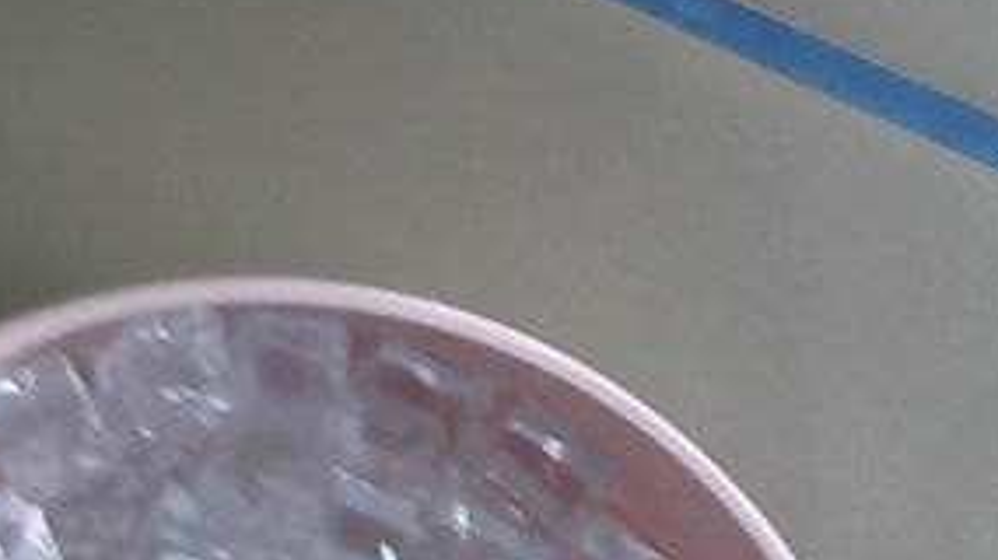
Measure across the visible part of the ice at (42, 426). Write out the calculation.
Real span ≈ 2.5 cm
Edge pixels: (17, 372), (75, 496)
Apparent span = √((75 - 17)² + (496 - 372)²) = 137 px
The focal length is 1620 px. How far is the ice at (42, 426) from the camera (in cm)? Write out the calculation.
Distance = focal length · real span / apparent span = 1620 · 2.5 / 137 = 29.6 cm
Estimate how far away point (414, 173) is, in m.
0.340
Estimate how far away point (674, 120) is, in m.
0.340
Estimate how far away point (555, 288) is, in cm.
34.1
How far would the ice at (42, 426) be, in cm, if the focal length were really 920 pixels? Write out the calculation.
Distance = focal length · real span / apparent span = 920 · 2.5 / 137 = 16.8 cm
